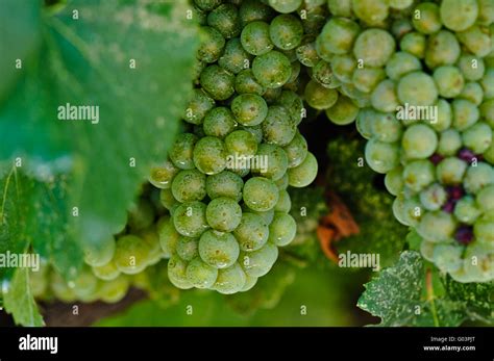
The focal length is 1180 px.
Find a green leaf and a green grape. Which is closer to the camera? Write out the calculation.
Green leaf: at (395, 291), depth ≈ 43.9 cm
Green grape: at (373, 50), depth ≈ 37.7 cm
Comparison: 37.7 < 43.9
Answer: green grape
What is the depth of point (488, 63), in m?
0.38
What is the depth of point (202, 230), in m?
0.41
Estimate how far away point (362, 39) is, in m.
0.38
